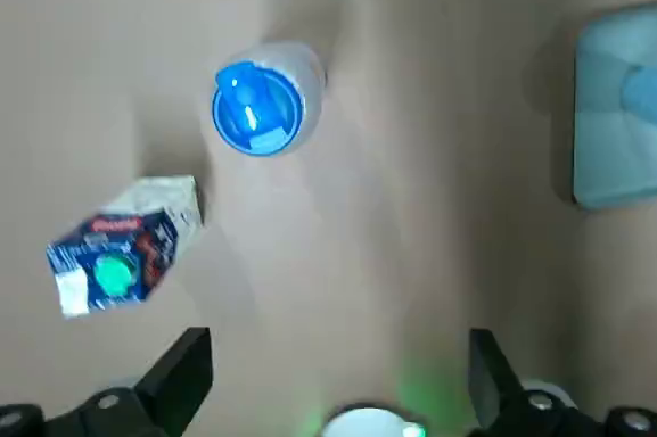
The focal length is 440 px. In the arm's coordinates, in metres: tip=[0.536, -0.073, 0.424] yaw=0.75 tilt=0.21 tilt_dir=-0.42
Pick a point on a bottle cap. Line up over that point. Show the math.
Bottle cap: at (259, 109)
Going straight down, the gripper lands at: (336, 126)
Gap right in the image ≈ -0.053 m
Gap up in the image ≈ 0.056 m
Image right, in the arm's axes = (cos(yaw), sin(yaw)) = (cos(0.75), sin(0.75)) = (0.732, 0.682)
Image up, in the arm's axes = (-sin(yaw), cos(yaw)) = (-0.682, 0.732)
Move = gap right × image right + gap up × image up = -0.053 × (0.732, 0.682) + 0.056 × (-0.682, 0.732) = (-0.077, 0.005) m
Goal = tip + move = (0.536, -0.073) + (-0.077, 0.005) = (0.459, -0.068) m
Length of the move = √((-0.077)² + 0.005²) = 0.077 m
Lined up before moving (within 0.02 m)? 0.077 ≥ 0.02, so no
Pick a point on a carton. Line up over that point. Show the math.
Carton: at (123, 260)
Going straight down, the gripper lands at: (336, 126)
Gap right in the image ≈ -0.196 m
Gap up in the image ≈ -0.084 m
Image right, in the arm's axes = (cos(yaw), sin(yaw)) = (cos(0.75), sin(0.75)) = (0.732, 0.682)
Image up, in the arm's axes = (-sin(yaw), cos(yaw)) = (-0.682, 0.732)
Move = gap right × image right + gap up × image up = -0.196 × (0.732, 0.682) + (-0.084) × (-0.682, 0.732) = (-0.086, -0.195) m
Goal = tip + move = (0.536, -0.073) + (-0.086, -0.195) = (0.450, -0.268) m
Length of the move = √((-0.086)² + (-0.195)²) = 0.213 m
Lined up before moving (within 0.02 m)? 0.213 ≥ 0.02, so no
